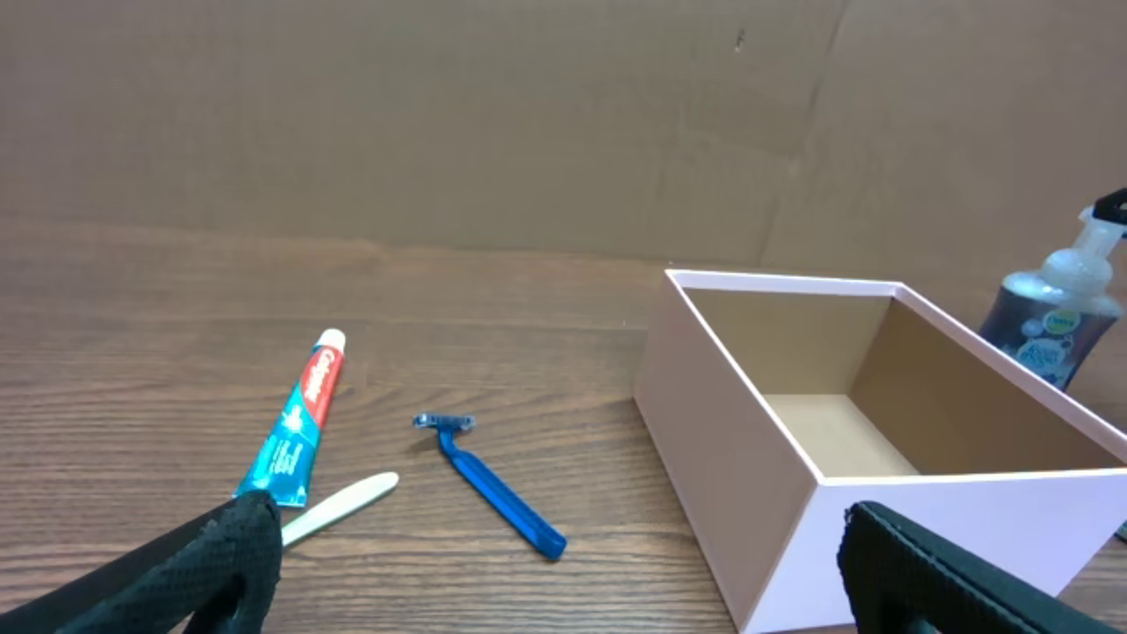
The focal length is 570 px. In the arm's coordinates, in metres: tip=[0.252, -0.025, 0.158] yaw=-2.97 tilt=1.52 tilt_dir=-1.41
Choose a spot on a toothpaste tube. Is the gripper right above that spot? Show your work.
Toothpaste tube: at (279, 472)
Where the gripper would land: below the picture
Offset right in the picture ≈ -0.125 m
Offset up in the picture ≈ 0.152 m
Picture right, in the arm's axes = (cos(yaw), sin(yaw)) = (cos(-2.97), sin(-2.97)) = (-0.985, -0.171)
Picture up, in the arm's axes = (-sin(yaw), cos(yaw)) = (0.171, -0.985)
Move = offset right * picture right + offset up * picture up = -0.125 * (-0.985, -0.171) + 0.152 * (0.171, -0.985) = (0.149, -0.128) m
Goal = tip + move = (0.252, -0.025) + (0.149, -0.128) = (0.401, -0.153) m
Distance to move = sqrt(0.149^2 + (-0.128)^2) = 0.196 m
Lined up (within 0.02 m)? 0.196 >= 0.02, so no
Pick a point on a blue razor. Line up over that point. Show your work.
Blue razor: at (530, 525)
Where the gripper would land: below the picture
Offset right in the picture ≈ 0.008 m
Offset up in the picture ≈ 0.140 m
Picture right, in the arm's axes = (cos(yaw), sin(yaw)) = (cos(-2.97), sin(-2.97)) = (-0.985, -0.171)
Picture up, in the arm's axes = (-sin(yaw), cos(yaw)) = (0.171, -0.985)
Move = offset right * picture right + offset up * picture up = 0.008 * (-0.985, -0.171) + 0.140 * (0.171, -0.985) = (0.016, -0.139) m
Goal = tip + move = (0.252, -0.025) + (0.016, -0.139) = (0.268, -0.164) m
Distance to move = sqrt(0.016^2 + (-0.139)^2) = 0.140 m
Lined up to begin with (within 0.02 m)? 0.140 >= 0.02, so no
